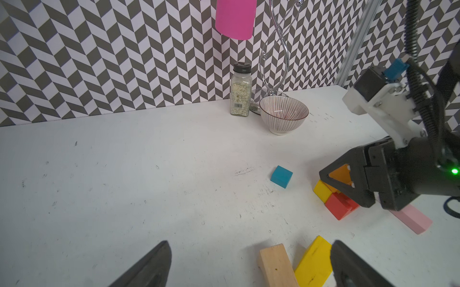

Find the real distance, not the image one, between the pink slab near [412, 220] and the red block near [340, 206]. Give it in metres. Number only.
0.117

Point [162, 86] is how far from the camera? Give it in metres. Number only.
0.431

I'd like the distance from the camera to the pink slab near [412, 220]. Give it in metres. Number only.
0.247

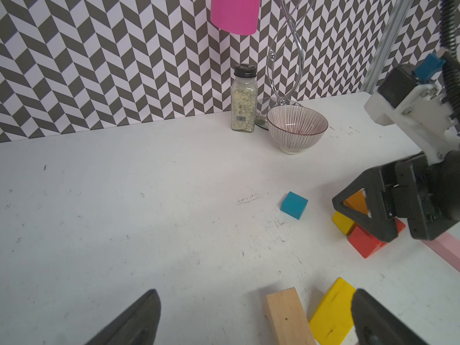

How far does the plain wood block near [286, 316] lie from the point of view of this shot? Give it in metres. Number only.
0.151

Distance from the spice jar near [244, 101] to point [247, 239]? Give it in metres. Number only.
0.262

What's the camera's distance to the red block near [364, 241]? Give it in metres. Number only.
0.213

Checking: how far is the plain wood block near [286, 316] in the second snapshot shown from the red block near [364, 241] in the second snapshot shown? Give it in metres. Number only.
0.137

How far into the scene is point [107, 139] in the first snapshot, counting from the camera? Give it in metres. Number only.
0.326

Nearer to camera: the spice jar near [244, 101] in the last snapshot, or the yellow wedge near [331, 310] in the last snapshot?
yellow wedge

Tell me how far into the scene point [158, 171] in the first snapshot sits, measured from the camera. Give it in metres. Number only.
0.281

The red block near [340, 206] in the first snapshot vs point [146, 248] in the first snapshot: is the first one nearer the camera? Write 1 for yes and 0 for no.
0

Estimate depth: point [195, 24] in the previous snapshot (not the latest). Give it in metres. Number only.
0.391

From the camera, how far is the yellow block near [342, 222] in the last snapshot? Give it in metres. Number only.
0.240

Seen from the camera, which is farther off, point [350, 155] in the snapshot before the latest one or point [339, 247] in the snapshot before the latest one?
point [350, 155] in the snapshot before the latest one

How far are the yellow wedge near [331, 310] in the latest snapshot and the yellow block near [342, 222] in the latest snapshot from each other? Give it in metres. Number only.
0.116

